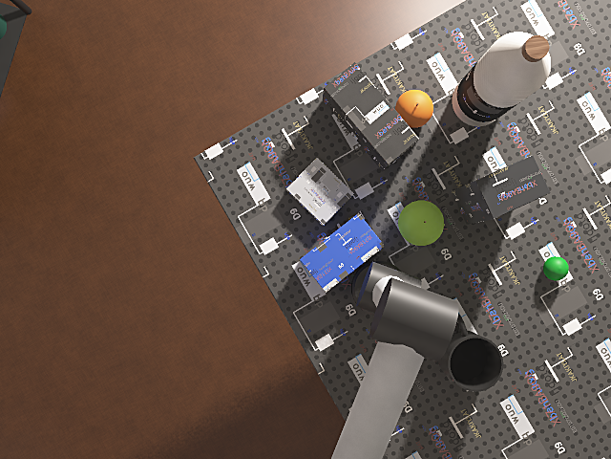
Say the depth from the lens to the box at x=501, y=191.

About 3.4 ft.

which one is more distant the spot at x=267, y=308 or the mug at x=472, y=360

The spot at x=267, y=308.

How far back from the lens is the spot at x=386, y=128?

About 3.7 ft.

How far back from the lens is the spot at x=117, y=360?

About 6.8 ft.

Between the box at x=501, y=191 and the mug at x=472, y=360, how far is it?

About 1.0 ft.

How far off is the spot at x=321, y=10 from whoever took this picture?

About 6.9 ft.

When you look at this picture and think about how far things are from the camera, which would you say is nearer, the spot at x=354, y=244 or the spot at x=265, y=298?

The spot at x=354, y=244.

